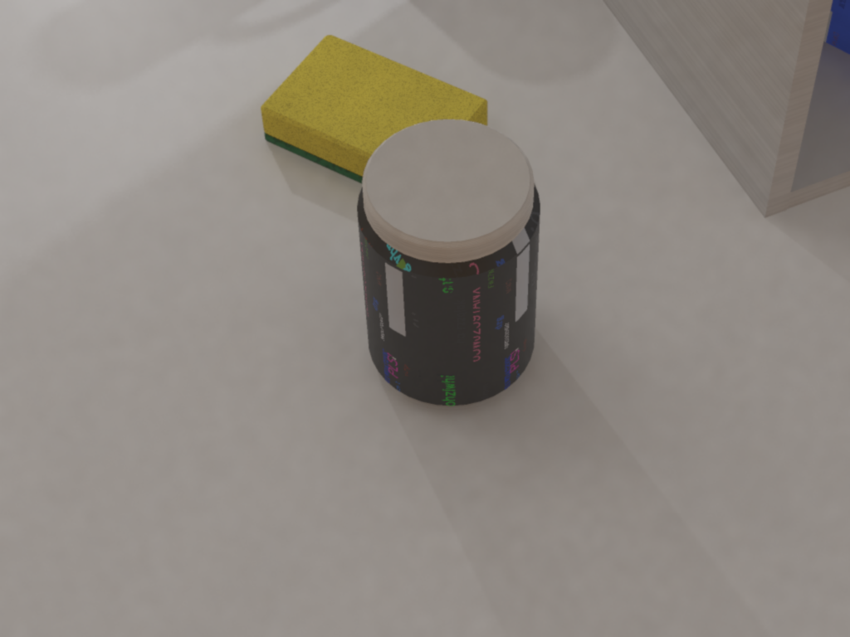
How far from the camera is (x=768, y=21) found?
0.887 metres

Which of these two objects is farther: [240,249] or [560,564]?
[240,249]

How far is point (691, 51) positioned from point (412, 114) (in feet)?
0.538

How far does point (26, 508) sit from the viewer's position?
2.843 feet

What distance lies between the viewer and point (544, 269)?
952mm

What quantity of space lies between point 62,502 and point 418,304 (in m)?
0.210

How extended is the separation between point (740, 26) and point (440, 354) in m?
0.245

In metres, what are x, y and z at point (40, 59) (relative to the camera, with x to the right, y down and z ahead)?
(-0.238, -0.160, 1.063)

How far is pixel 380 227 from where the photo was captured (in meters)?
0.806

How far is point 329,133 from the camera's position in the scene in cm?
98.0

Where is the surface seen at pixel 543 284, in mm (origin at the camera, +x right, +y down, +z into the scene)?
(65, -19, 946)

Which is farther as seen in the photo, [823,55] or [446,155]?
[823,55]

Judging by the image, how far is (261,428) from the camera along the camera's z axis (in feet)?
2.928

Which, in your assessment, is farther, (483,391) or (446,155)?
(483,391)

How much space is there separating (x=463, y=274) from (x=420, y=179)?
0.051 meters

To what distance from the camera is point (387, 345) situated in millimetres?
873

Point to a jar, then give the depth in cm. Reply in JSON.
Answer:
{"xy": [449, 260], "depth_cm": 80.2}

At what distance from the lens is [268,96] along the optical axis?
1038 mm
